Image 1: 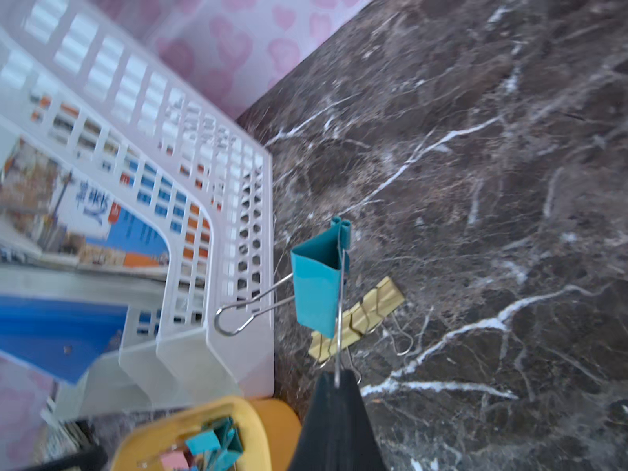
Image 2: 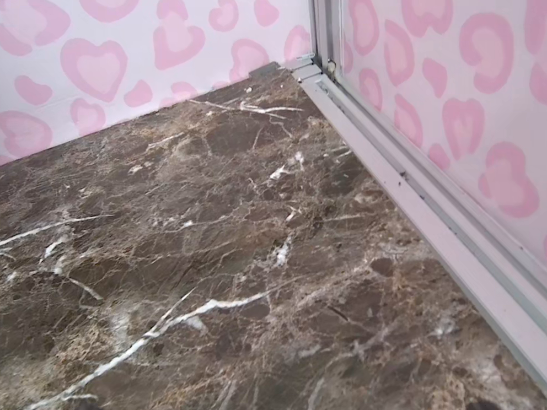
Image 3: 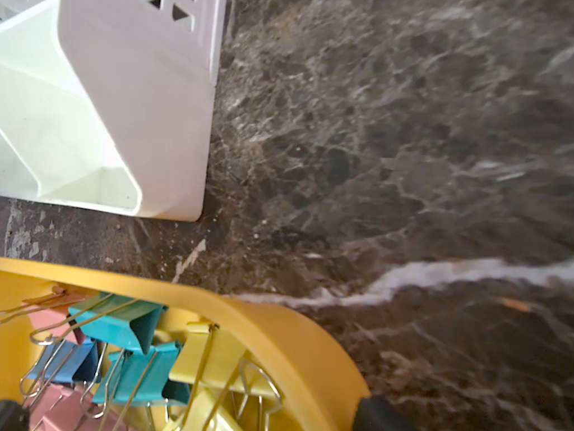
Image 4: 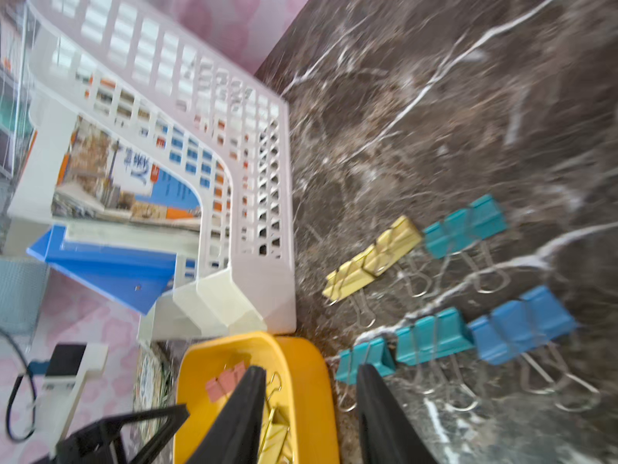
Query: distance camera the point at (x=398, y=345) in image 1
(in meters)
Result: 0.234 meters.
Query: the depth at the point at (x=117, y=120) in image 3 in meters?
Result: About 0.130 meters.
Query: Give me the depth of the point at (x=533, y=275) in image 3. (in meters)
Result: The depth is 0.134 meters.
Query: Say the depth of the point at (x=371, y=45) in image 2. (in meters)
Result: The depth is 0.441 meters.
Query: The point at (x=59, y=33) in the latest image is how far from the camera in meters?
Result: I'd say 0.216 meters.
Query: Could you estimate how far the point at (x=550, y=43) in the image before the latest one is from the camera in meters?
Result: That's 0.136 meters.
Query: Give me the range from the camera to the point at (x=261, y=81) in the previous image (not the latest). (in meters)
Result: That's 0.175 meters.
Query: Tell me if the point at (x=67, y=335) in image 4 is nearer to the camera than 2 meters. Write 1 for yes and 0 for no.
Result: 1
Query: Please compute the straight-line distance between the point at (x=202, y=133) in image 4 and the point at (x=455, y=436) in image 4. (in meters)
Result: Best guess: 0.340 meters.
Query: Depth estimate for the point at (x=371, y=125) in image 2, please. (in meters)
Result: I'd say 0.416 meters.
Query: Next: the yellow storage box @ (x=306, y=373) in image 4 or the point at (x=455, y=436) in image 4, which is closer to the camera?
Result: The point at (x=455, y=436) in image 4 is nearer the lens.
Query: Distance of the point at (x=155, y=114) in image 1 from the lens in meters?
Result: Somewhere near 0.280 meters.
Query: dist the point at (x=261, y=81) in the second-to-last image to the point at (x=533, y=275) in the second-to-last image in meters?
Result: 0.117 meters
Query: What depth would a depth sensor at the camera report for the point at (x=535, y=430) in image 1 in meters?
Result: That's 0.167 meters.
